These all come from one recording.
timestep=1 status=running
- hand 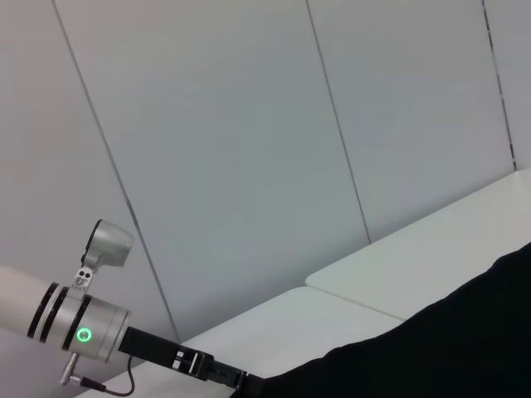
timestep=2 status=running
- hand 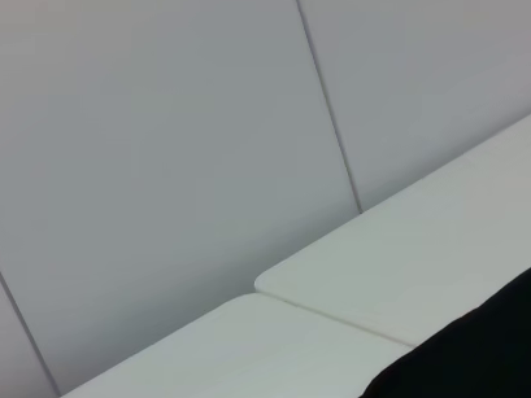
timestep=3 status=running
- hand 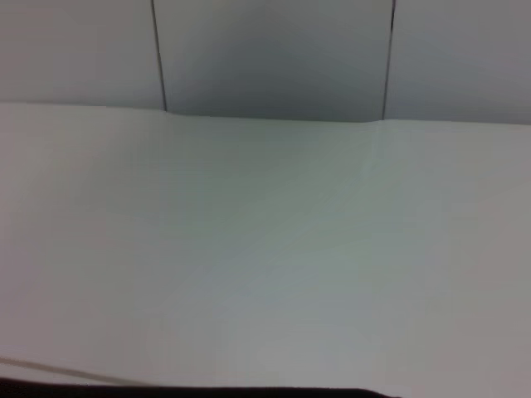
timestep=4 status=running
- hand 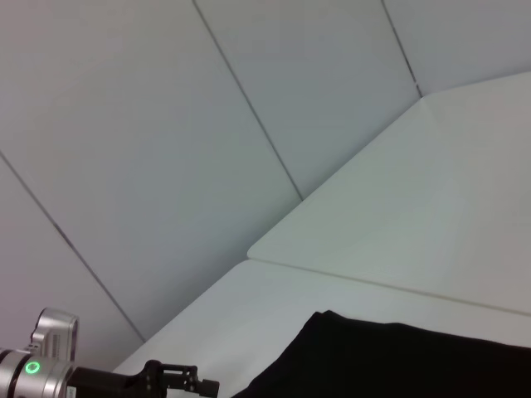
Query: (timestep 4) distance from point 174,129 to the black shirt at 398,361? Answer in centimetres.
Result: 55.8 cm
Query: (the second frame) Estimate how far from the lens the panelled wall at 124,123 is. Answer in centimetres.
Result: 78.0 cm
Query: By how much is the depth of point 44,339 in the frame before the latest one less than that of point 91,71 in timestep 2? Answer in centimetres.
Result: 38.3 cm
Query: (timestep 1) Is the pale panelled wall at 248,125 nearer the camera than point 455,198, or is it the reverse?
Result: the pale panelled wall at 248,125
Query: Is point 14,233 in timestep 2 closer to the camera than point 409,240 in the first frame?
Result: yes
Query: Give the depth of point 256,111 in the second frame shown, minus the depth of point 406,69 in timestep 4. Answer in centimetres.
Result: -26.8 cm
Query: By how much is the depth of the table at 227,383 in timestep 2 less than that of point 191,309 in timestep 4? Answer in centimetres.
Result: 18.2 cm
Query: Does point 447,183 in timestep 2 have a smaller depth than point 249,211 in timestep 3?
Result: no
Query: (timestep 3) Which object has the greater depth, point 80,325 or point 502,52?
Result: point 502,52
